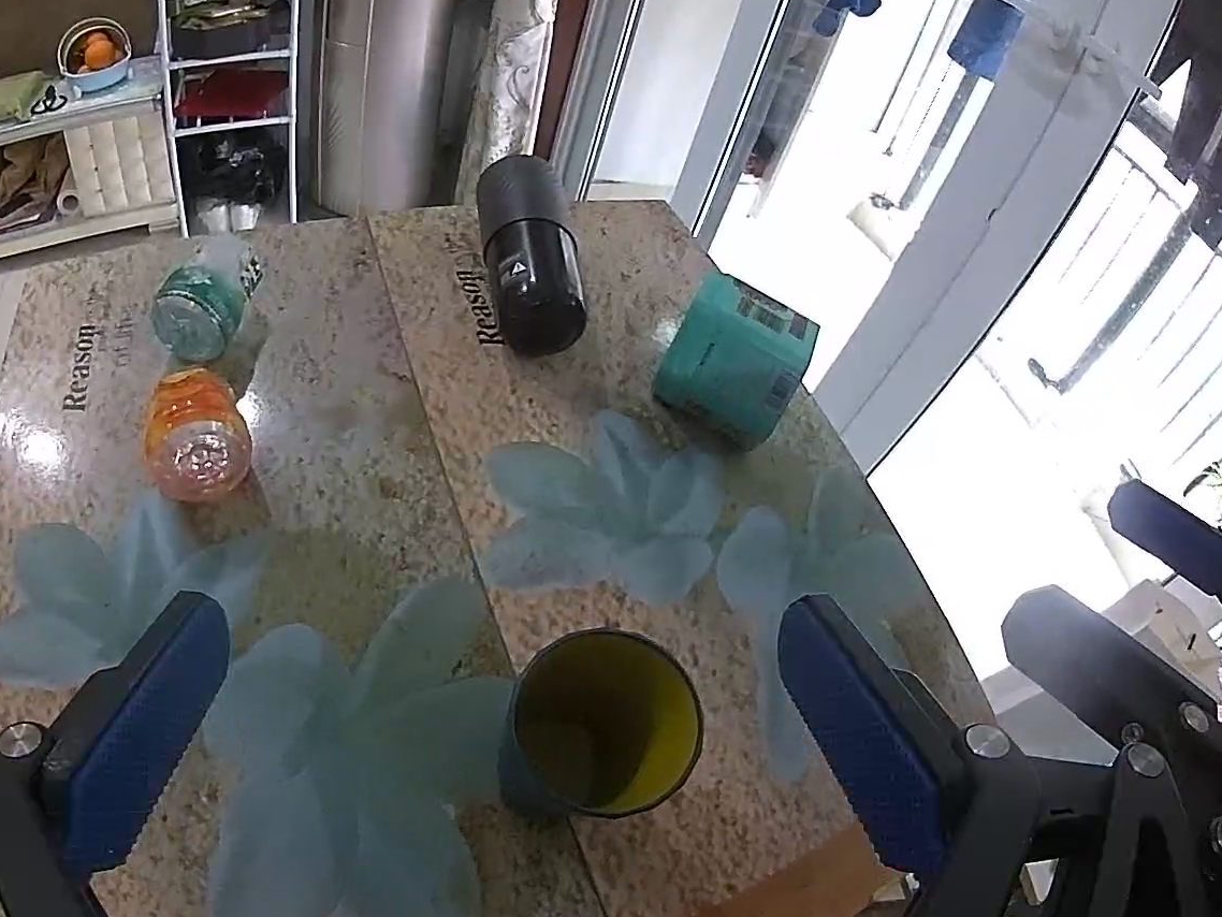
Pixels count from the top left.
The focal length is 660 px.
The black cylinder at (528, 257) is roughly 0.072 m across.
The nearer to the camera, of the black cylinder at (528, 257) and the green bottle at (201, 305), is the green bottle.
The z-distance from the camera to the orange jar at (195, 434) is 0.339 m.
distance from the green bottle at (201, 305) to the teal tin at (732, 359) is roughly 0.354 m
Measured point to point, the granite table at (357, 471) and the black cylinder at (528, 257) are 0.196 m apart.
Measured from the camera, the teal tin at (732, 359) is 0.419 m away.
